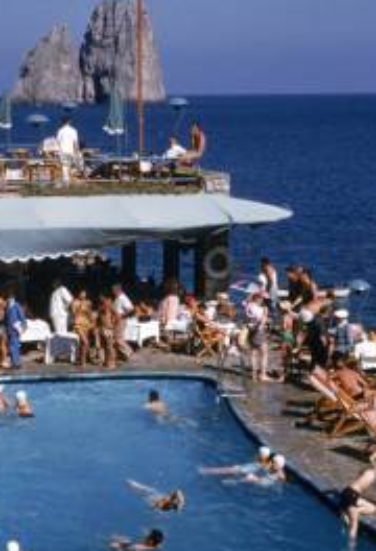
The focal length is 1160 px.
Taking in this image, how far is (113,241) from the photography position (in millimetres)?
23595

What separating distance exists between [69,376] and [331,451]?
6.00m

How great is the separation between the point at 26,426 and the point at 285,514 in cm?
539

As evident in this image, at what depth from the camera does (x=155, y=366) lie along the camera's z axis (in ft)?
71.7

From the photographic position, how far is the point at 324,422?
18.0 metres

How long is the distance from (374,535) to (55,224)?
11.4m

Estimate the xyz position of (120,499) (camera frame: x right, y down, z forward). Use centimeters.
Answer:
(-91, 304, 1549)

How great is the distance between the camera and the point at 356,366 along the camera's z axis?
796 inches

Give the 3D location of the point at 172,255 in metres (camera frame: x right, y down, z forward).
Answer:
(-0.40, -0.50, 29.81)

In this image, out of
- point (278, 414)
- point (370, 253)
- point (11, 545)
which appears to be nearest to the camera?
point (11, 545)

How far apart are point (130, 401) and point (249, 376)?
2.33 m

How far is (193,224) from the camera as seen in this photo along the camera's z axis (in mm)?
24338

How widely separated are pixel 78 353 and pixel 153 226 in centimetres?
345

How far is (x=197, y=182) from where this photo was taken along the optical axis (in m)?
26.2

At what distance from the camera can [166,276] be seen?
2927cm

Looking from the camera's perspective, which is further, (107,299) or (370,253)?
(370,253)

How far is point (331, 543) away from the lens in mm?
13968

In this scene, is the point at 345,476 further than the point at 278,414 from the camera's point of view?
No

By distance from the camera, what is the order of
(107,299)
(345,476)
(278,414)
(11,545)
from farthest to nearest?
1. (107,299)
2. (278,414)
3. (345,476)
4. (11,545)

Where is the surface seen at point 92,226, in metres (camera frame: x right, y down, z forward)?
(-1.91, -0.98, 23.51)

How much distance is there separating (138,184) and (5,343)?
5.83 metres

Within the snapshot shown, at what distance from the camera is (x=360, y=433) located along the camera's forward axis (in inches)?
701
